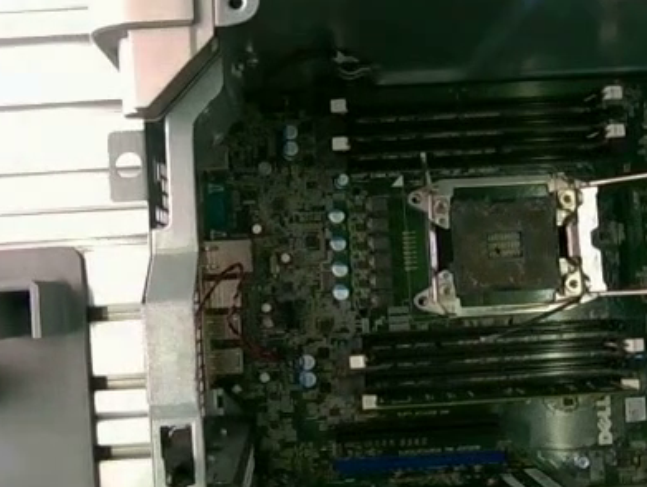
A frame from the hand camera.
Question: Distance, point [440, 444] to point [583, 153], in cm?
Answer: approx. 17.8 centimeters

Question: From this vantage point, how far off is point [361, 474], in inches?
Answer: approx. 13.6 inches

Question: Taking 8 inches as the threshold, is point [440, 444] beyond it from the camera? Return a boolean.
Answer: true

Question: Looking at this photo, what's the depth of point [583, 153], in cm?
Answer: approx. 36.7 centimeters

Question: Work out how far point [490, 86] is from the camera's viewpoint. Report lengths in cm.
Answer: approx. 36.7 centimeters

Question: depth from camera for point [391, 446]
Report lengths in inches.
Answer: approx. 13.9 inches

